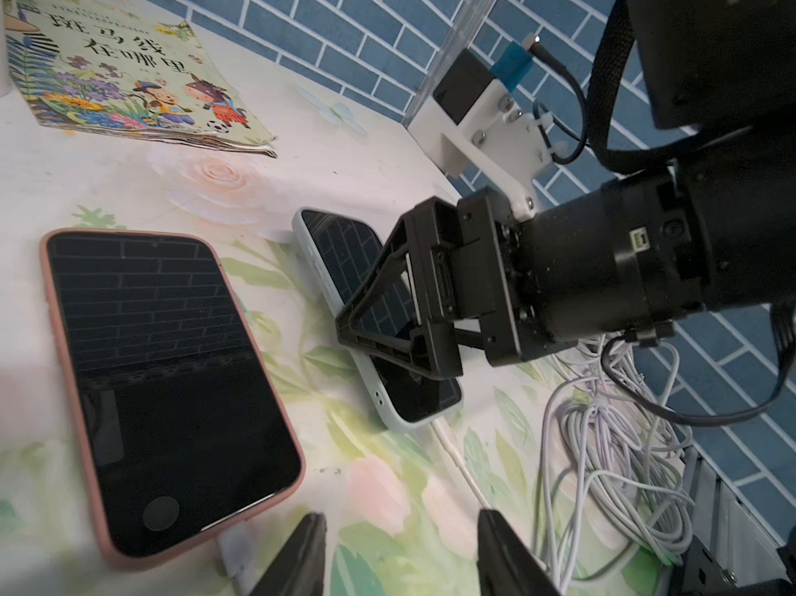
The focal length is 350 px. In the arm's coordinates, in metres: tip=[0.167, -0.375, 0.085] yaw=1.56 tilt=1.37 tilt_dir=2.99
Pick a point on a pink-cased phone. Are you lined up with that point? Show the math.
Pink-cased phone: at (118, 560)
Going straight down, the gripper lands at: (291, 589)
Error right in the image ≈ -0.060 m
Error up in the image ≈ -0.002 m
Image right, in the arm's axes = (cos(yaw), sin(yaw)) = (cos(1.56), sin(1.56)) = (0.011, 1.000)
Image up, in the arm's axes = (-sin(yaw), cos(yaw)) = (-1.000, 0.011)
Move = error right × image right + error up × image up = -0.060 × (0.011, 1.000) + (-0.002) × (-1.000, 0.011) = (0.001, -0.060) m
Goal = tip + move = (0.167, -0.375) + (0.001, -0.060) = (0.168, -0.435) m
Length of the move = √(0.001² + (-0.060)²) = 0.060 m
Lined up (within 0.02 m)? 0.060 ≥ 0.02, so no
